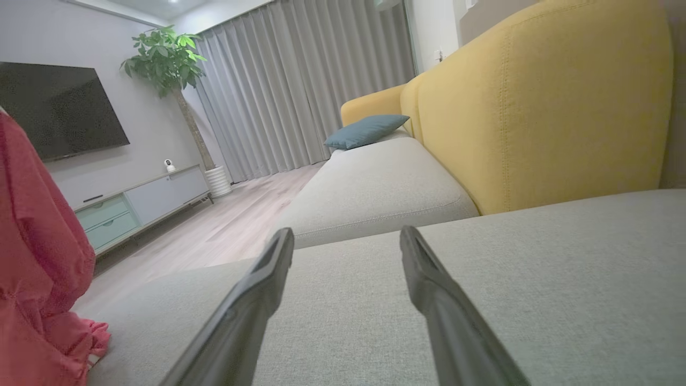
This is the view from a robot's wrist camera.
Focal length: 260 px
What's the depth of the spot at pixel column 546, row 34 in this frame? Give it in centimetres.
approximately 40.8 cm
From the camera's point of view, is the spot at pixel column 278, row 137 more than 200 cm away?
yes
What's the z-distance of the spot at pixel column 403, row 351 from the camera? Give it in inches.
approximately 8.9 in
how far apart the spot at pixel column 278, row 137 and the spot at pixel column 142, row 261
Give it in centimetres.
approximately 245.2 cm
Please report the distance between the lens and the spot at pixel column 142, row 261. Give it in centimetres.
approximately 186.3 cm
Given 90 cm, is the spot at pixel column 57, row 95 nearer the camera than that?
no
